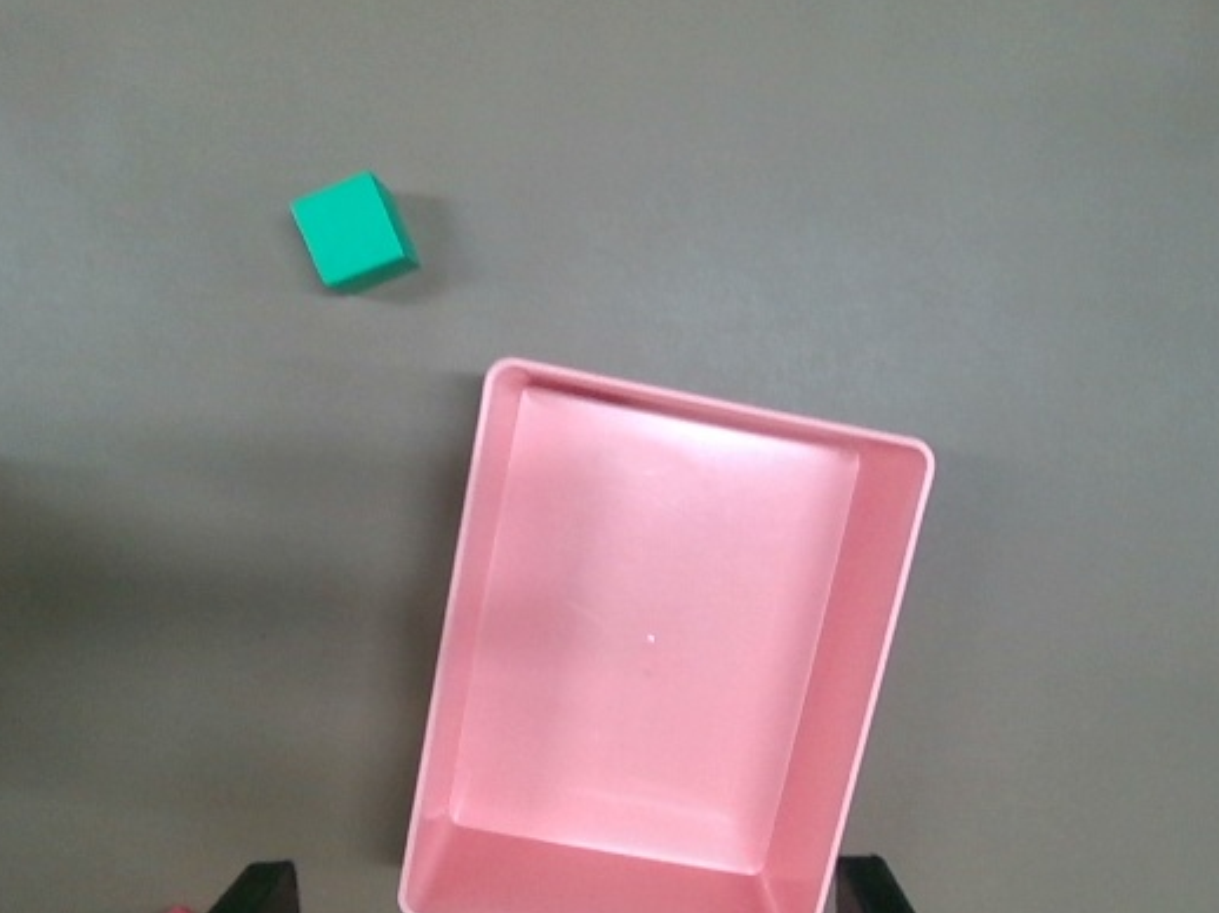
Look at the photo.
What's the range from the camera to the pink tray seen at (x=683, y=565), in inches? I'd estimate 23.4 in.
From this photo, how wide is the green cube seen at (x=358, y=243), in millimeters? I'd estimate 55 mm.
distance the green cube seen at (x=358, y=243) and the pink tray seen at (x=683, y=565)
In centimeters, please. About 27.6 cm.
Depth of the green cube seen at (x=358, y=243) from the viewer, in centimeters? 51.2 cm from the camera.
